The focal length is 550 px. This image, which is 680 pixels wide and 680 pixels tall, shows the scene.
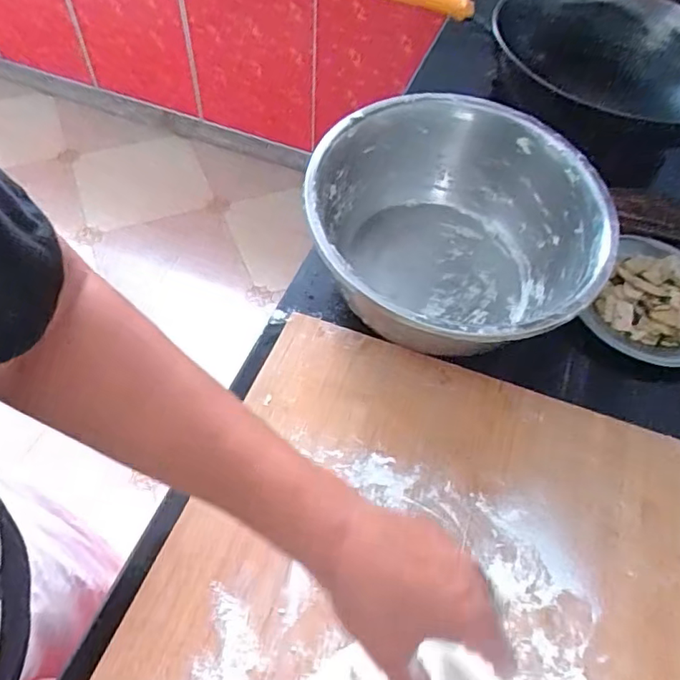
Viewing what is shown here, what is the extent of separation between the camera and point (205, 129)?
7.186 ft

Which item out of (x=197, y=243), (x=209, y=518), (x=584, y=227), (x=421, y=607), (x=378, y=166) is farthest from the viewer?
(x=197, y=243)

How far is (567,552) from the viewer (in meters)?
0.519

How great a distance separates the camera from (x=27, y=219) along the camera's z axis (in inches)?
10.20

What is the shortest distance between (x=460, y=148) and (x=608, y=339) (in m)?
0.309

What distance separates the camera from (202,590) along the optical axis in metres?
0.484

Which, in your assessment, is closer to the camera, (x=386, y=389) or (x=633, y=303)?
(x=386, y=389)

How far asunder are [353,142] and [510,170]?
0.697 feet

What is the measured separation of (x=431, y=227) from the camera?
30.16 inches

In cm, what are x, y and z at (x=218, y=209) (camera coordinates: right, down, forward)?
(-44.6, -48.0, 203.3)

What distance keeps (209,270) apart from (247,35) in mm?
789

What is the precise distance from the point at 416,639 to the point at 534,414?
0.360m

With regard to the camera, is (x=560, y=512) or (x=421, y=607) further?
(x=560, y=512)

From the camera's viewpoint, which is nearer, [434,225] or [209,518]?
[209,518]

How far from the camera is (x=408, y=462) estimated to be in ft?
1.854

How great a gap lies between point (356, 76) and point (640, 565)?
62.00 inches

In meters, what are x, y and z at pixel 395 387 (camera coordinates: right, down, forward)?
(0.061, 0.053, 0.612)

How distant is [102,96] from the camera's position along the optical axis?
7.607 feet

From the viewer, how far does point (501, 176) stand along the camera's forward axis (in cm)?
74.4

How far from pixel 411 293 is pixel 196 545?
38.6 cm

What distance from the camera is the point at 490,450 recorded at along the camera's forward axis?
569 millimetres

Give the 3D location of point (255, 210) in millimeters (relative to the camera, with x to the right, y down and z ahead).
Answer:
(-302, -460, 1972)

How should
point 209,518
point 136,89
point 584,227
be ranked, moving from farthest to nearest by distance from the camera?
point 136,89
point 584,227
point 209,518
